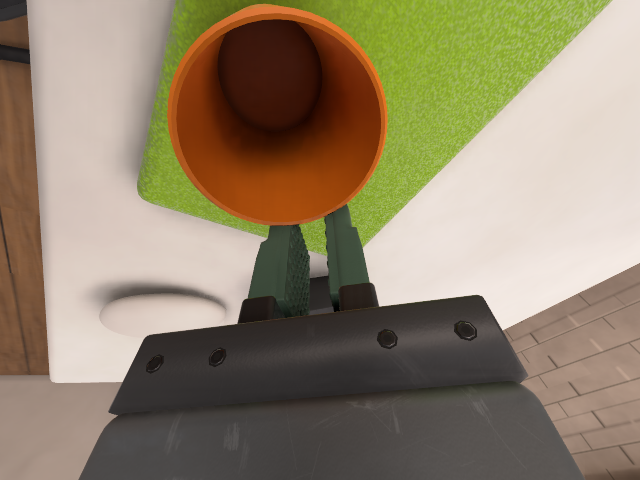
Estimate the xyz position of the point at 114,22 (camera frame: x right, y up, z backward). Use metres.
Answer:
(-0.113, 0.119, -0.137)

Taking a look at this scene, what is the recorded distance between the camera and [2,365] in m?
1.726

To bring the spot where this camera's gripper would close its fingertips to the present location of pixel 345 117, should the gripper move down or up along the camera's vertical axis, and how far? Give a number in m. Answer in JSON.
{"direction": "up", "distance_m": 0.053}

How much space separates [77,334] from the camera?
0.335 m

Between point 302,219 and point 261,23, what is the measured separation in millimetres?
101

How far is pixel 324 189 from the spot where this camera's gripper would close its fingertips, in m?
0.025

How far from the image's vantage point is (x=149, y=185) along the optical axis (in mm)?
181

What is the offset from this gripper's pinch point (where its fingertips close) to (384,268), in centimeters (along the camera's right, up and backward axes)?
(9.6, -4.6, -23.1)

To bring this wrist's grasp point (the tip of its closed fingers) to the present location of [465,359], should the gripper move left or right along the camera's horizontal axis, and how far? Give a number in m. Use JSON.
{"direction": "right", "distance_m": 0.033}

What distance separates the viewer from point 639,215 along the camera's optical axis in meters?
0.392

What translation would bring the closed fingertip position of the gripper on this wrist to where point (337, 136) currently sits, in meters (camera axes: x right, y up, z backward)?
(0.011, 0.047, 0.008)

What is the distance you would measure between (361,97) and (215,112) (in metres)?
0.072

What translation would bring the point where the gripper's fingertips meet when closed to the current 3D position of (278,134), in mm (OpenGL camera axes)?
(-24, 63, -28)

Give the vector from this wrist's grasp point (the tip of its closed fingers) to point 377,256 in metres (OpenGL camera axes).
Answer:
(0.080, -0.027, -0.206)

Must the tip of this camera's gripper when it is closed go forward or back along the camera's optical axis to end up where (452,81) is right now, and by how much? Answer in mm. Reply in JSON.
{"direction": "forward", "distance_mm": 37}

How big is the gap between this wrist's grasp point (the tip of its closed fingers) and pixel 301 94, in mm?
85

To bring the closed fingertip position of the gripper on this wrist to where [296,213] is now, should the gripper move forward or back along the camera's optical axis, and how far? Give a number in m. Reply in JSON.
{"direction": "back", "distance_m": 0.021}

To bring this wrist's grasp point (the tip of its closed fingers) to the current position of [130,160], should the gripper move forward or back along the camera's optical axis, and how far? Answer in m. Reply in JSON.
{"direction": "forward", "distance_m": 0.058}

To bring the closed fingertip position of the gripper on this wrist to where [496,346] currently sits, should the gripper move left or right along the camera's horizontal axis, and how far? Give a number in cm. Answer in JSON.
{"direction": "right", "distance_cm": 4.0}

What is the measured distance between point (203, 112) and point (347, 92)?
2.43 inches
